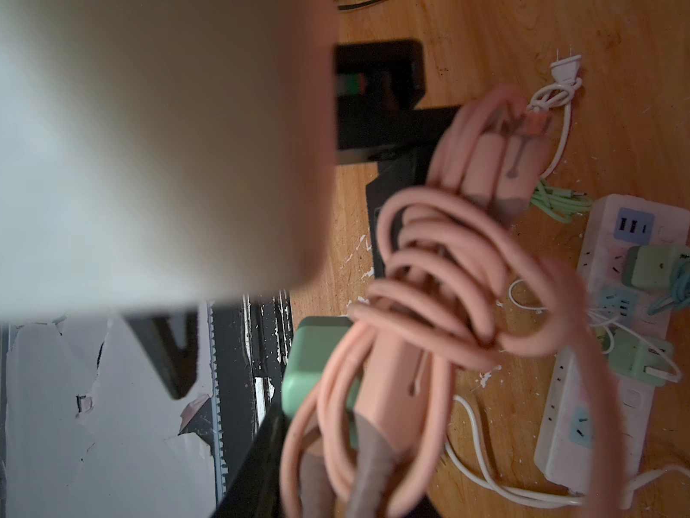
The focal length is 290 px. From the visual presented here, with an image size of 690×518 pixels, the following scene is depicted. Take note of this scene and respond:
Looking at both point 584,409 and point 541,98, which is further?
point 541,98

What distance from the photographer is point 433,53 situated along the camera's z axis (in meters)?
0.419

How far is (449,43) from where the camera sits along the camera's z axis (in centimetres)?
41.7

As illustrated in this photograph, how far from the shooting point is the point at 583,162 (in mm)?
385

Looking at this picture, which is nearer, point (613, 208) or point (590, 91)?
point (613, 208)

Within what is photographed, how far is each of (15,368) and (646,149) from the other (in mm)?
970

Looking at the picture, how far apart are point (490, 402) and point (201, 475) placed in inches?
15.69

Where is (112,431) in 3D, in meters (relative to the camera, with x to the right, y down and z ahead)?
(-0.355, 0.247, 0.423)

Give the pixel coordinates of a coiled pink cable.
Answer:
(435, 292)

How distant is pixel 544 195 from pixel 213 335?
428 mm

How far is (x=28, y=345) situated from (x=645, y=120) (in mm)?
952

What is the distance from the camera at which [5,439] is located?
442 mm

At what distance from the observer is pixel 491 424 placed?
37.0cm

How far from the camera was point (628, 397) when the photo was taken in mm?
331

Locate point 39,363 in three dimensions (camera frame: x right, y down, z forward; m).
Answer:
(-0.509, 0.163, 0.447)

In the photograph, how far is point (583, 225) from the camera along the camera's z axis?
37.8cm

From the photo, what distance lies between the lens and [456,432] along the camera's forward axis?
372mm

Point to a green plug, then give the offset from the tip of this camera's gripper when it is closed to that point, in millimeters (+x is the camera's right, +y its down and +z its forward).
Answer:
(308, 358), offset (-4, -18, -1)

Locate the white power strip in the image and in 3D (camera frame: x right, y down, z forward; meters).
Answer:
[598,383], at (0.050, 0.023, 0.062)

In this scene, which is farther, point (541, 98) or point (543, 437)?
point (541, 98)
